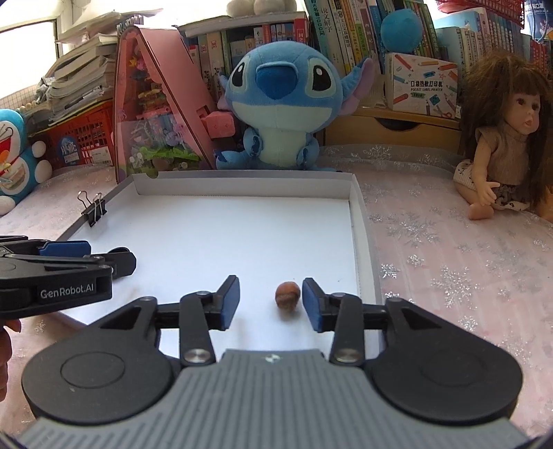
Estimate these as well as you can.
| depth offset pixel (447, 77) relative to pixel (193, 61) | -7.0 cm |
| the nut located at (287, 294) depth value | 17.0 cm |
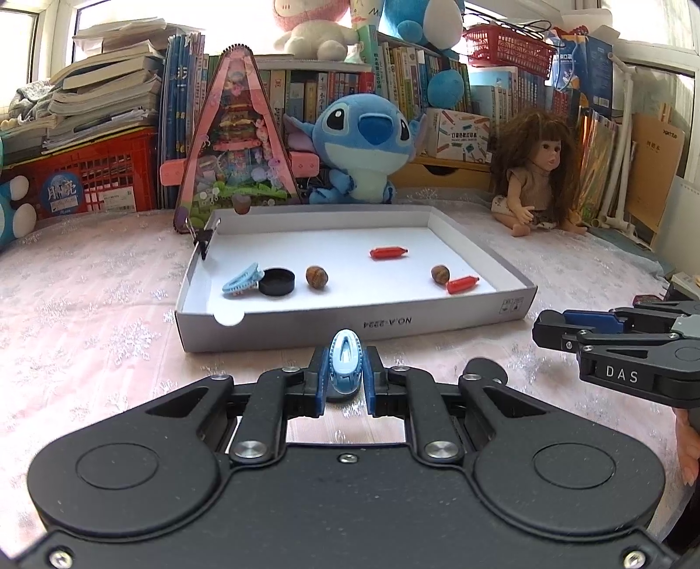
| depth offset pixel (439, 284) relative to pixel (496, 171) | -22.4 cm |
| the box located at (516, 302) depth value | 26.2 cm |
